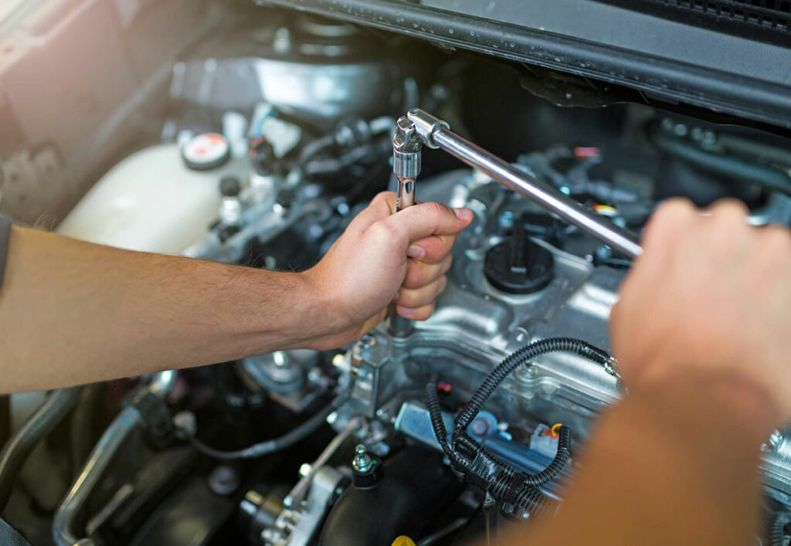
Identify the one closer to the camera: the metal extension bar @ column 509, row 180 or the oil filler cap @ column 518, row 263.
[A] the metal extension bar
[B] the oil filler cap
A
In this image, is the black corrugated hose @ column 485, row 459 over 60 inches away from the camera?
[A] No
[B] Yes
A
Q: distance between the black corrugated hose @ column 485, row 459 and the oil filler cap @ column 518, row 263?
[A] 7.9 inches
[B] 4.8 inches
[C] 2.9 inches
A
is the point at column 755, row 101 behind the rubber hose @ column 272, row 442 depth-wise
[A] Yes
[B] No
B
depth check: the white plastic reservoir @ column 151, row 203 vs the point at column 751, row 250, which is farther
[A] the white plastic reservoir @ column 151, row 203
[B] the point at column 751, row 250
A
